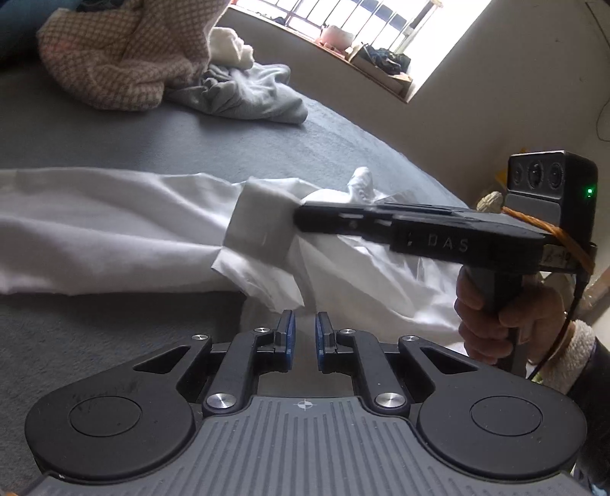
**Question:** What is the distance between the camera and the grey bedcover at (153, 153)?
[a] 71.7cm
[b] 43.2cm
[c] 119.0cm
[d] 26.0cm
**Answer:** [d]

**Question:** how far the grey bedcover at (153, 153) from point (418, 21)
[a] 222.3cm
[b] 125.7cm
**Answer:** [a]

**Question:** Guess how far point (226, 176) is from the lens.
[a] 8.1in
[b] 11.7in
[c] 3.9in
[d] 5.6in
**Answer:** [b]

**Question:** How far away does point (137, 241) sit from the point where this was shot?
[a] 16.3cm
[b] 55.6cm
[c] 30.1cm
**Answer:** [a]

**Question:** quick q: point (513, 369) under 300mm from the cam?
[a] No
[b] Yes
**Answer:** [b]

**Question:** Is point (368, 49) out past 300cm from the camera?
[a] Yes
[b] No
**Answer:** [b]

